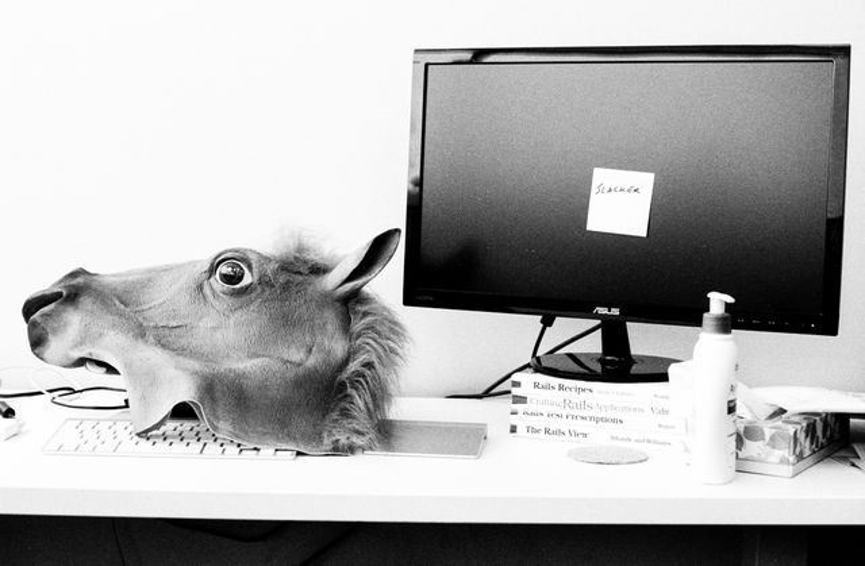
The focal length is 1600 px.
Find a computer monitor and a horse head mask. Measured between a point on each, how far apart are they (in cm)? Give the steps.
Computer monitor: at (630, 188), depth ≈ 195.3 cm
Horse head mask: at (237, 343), depth ≈ 185.9 cm
Offset in the image plane ≈ 50.3 cm
Depth offset = 195.3 - 185.9 = 9.4 cm
Distance = √(offset in the image plane² + depth offset²) = √(50.3² + 9.4²) = 51.2 cm
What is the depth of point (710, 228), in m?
1.929
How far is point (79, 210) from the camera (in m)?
2.229
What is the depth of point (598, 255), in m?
1.973
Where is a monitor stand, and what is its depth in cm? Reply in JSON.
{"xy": [606, 361], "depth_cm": 200.2}
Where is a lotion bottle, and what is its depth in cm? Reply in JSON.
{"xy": [714, 396], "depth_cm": 170.2}
